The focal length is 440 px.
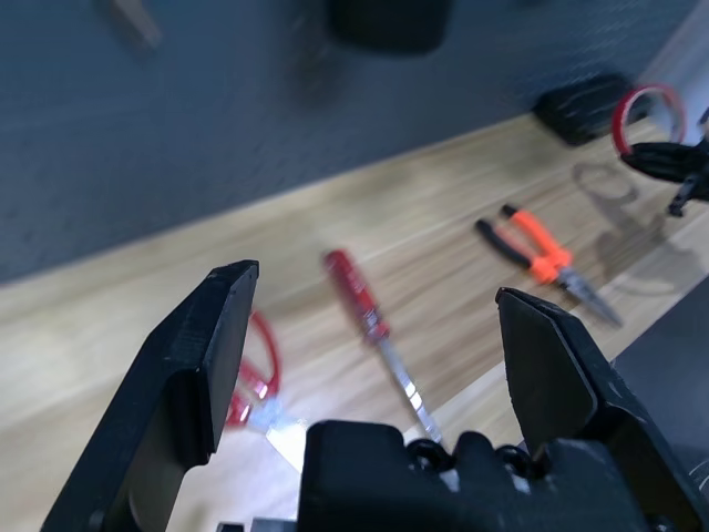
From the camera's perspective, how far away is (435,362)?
13.37 inches

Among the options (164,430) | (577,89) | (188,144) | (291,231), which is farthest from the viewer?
(577,89)

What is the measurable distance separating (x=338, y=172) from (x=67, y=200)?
0.749ft

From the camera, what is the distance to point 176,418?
8.4 cm

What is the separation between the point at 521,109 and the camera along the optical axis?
1.790 ft

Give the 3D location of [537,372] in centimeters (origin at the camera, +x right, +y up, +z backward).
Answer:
(4.3, -2.4, -10.1)

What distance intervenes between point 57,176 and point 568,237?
428mm

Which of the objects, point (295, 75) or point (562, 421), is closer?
point (562, 421)

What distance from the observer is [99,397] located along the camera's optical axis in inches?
11.63

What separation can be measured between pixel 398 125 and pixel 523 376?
14.28 inches

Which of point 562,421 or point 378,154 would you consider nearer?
point 562,421

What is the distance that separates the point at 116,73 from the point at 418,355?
0.891ft

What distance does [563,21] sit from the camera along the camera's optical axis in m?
0.475

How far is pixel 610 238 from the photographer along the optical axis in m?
0.439

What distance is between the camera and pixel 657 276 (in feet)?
1.361

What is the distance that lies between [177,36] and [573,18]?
0.444m

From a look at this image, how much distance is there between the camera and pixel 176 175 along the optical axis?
0.310m

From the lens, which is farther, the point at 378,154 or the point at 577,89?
the point at 577,89

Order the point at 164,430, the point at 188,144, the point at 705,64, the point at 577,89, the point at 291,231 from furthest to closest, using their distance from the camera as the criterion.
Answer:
the point at 705,64 → the point at 577,89 → the point at 291,231 → the point at 188,144 → the point at 164,430

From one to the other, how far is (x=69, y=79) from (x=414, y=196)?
30.5cm

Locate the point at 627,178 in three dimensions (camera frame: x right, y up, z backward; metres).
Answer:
(0.316, 0.104, -0.499)

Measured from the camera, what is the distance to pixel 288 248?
39.2 centimetres

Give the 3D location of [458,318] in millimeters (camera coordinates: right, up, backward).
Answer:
(88, -41, -366)
